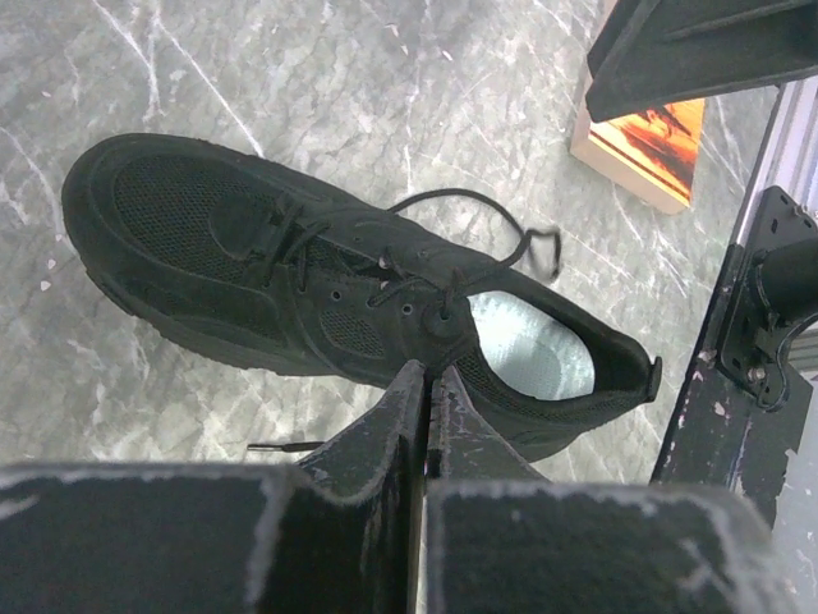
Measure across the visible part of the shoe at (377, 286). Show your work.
Real size ≈ 26.6 cm
Edge pixels: (63, 187), (659, 375)
Size in pixels = √((659 - 63)² + (375 - 187)²) = 625 px
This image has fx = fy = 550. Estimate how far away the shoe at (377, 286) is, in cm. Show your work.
Distance from the camera = focal length × real size / size in pixels = 550 × 26.6 / 625 = 23.4 cm
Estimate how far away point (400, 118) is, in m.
0.36
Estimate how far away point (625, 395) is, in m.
0.25
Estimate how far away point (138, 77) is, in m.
0.29
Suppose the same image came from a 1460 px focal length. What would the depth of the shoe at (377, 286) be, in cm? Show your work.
Distance from the camera = focal length × real size / size in pixels = 1460 × 26.6 / 625 = 62.1 cm
